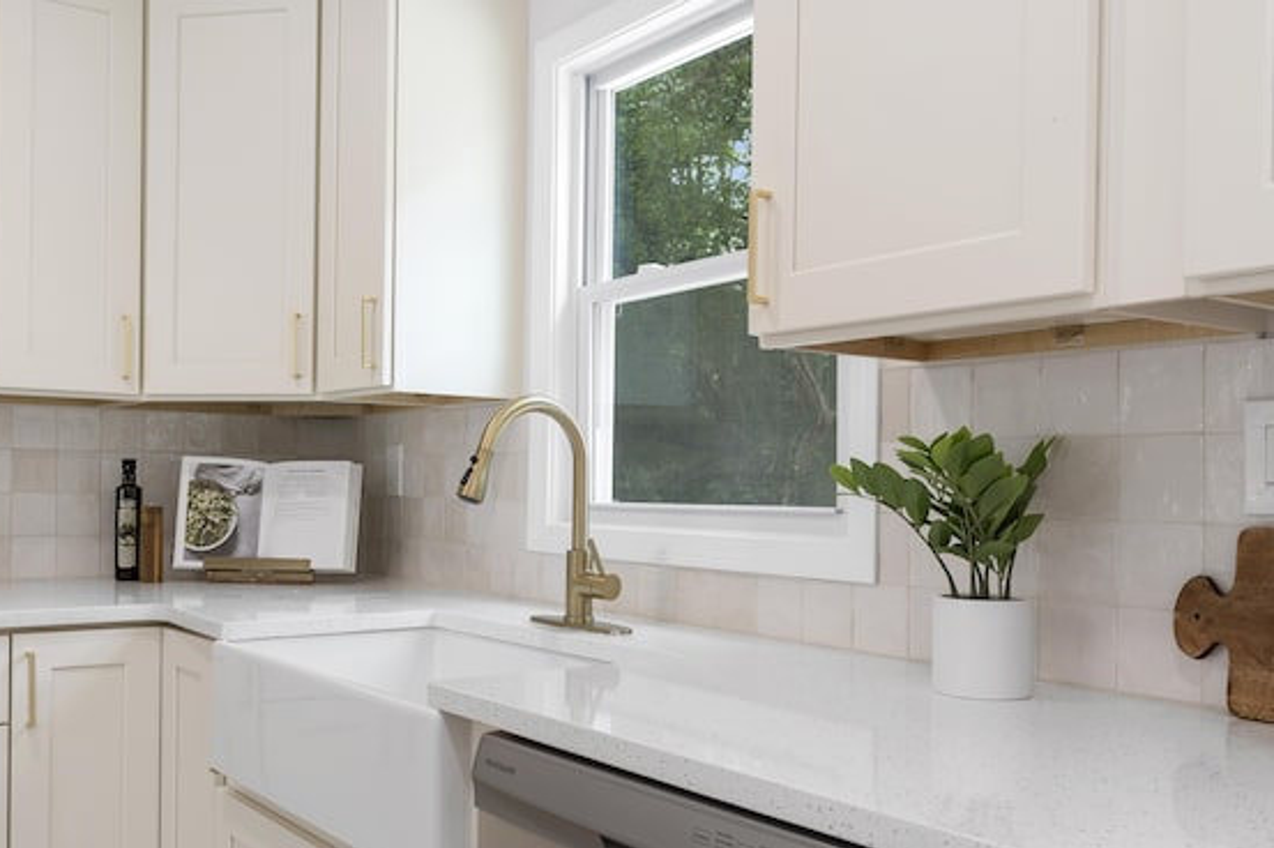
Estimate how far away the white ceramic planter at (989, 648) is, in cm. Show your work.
Edge pixels: (930, 649), (1036, 649)
Real size ≈ 12.6 cm
Size in the image = 1036 - 930 = 106 px
Focal length ≈ 1170 px
Depth = focal length · real size / size in the image = 1170 · 12.6 / 106 = 139.1 cm
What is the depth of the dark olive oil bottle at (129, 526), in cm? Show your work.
Edge pixels: (128, 457), (128, 581)
Real size ≈ 30.7 cm
Size in the image = 581 - 457 = 124 px
Depth = focal length · real size / size in the image = 1170 · 30.7 / 124 = 289.7 cm
